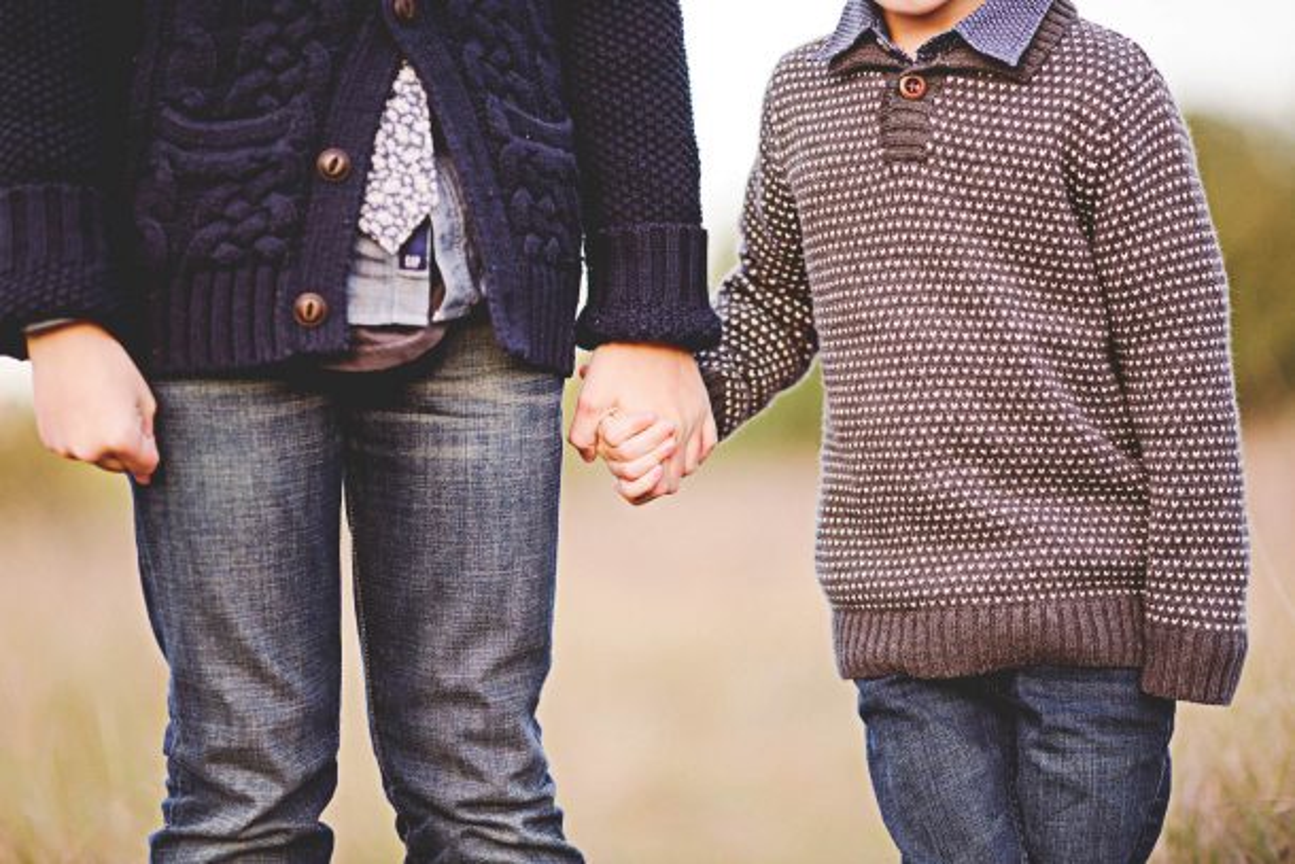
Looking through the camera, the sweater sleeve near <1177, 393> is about 6 ft away.
